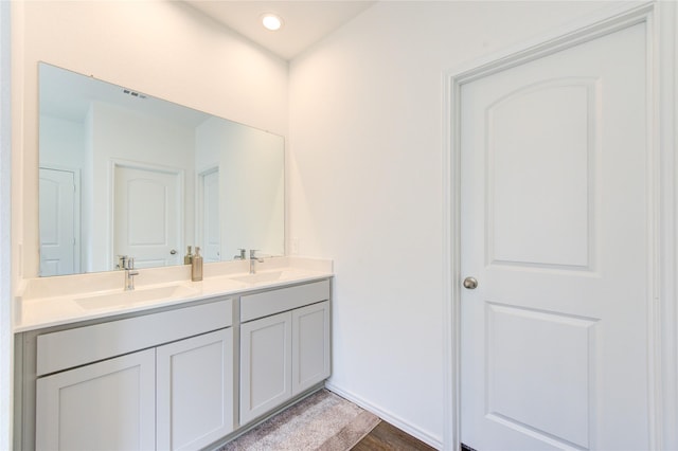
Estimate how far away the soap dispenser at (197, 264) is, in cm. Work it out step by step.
Edge pixels: (197, 246), (197, 281)
Physical span: about 23.5 cm
Span in the image = 281 - 246 = 35 px
Focal length: about 290 px
Distance = focal length * physical span / span in the image = 290 * 23.5 / 35 = 194.7 cm
